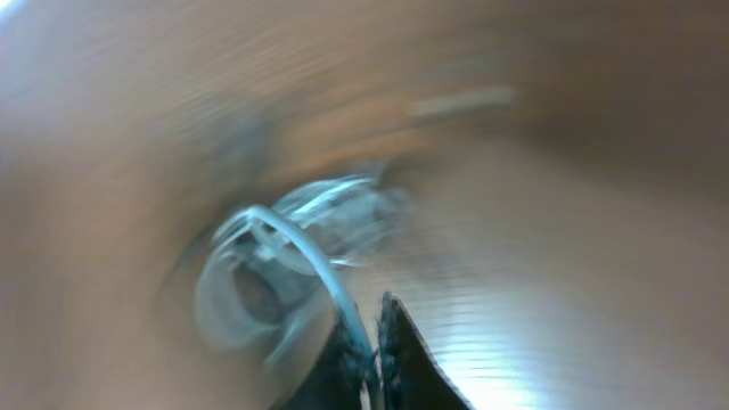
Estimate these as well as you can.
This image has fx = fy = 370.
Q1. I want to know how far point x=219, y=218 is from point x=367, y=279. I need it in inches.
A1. 5.4 inches

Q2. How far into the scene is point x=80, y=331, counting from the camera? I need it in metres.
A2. 0.385 metres

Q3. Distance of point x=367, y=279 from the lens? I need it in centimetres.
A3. 23.7 centimetres

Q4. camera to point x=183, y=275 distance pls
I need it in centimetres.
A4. 31.4 centimetres

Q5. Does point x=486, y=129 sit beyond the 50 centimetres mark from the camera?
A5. No

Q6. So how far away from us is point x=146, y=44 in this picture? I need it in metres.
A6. 0.341 metres

